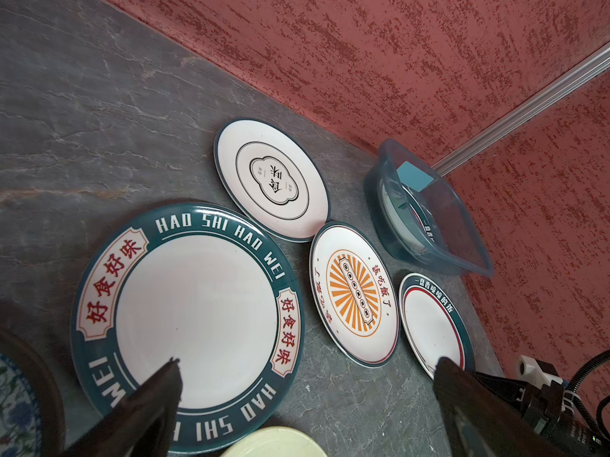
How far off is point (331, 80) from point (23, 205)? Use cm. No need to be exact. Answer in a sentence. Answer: The 3D distance between point (23, 205) and point (331, 80) comes to 47 cm.
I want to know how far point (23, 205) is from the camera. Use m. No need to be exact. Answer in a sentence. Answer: The z-distance from the camera to point (23, 205) is 0.18 m.
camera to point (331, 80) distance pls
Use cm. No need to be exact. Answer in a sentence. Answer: Point (331, 80) appears at a camera distance of 49 cm.
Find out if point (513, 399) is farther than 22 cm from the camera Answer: yes
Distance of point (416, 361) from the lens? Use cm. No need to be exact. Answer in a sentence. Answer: Seen from the camera, point (416, 361) lies at a depth of 39 cm.
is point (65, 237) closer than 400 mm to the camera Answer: yes
